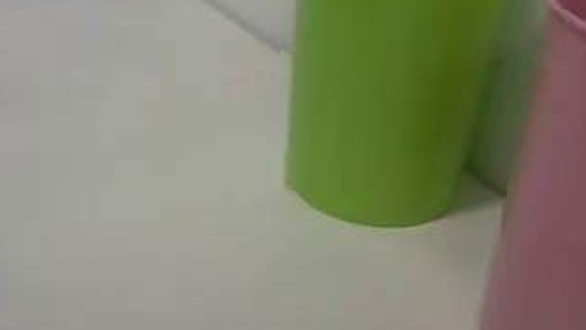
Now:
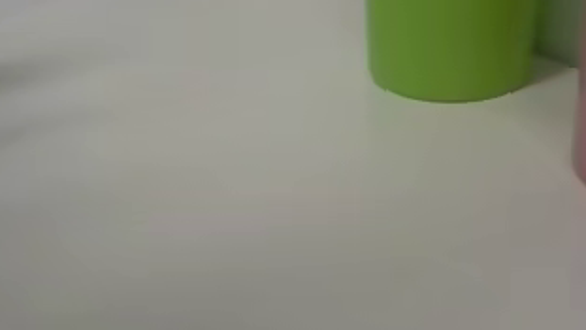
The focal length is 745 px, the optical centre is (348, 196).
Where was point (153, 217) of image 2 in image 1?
out of view
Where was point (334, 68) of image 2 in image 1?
[250, 162]
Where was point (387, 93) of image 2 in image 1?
[300, 203]
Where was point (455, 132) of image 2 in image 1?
[362, 266]
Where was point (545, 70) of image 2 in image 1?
[474, 199]
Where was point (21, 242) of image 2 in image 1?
out of view
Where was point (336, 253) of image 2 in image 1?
out of view
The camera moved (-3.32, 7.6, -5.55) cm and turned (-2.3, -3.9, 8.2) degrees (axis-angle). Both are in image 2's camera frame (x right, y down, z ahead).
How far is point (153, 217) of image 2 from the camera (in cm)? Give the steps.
Same point in image 1: out of view, so can't triangulate
Depth by eye ≈ 51.5 cm
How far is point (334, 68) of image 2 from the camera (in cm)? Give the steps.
Same point in image 1: (250, 162)
Lens distortion: small
Without the rotation = (250, 162) rotated by (2.3, 3.9, -8.2) degrees = (295, 143)
Disparity in y = 143 - 68 = 75 px
Pixels from centre = 143 - 196 = -53 px
Depth = (focal length × move down - pixels from centre × move ahead) / disparity = (745 × 7.6 - (-53) × (-5.55)) / 75 = (5662 - 294.15) / 75 = 5367.85 / 75 = 71.6 cm
